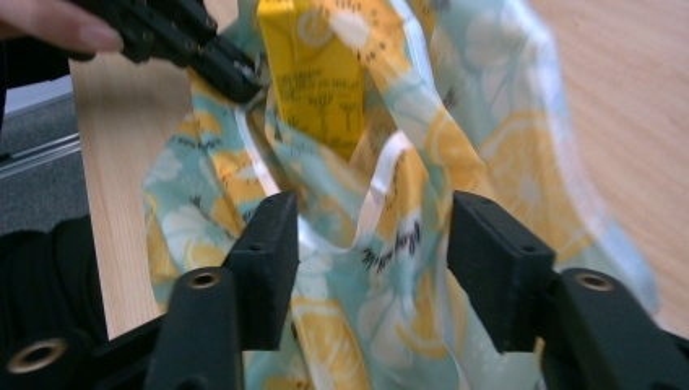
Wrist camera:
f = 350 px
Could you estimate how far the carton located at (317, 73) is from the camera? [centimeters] Roughly 15.8 centimeters.
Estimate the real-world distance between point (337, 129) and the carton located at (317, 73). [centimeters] Roughly 3.1 centimeters.
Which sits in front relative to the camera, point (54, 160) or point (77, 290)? Point (77, 290).
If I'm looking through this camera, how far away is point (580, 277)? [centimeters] Roughly 6.7 centimeters.
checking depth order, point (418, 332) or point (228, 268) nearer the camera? Point (228, 268).
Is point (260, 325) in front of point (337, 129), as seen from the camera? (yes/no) Yes.
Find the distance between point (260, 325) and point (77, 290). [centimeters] Roughly 23.2 centimeters.
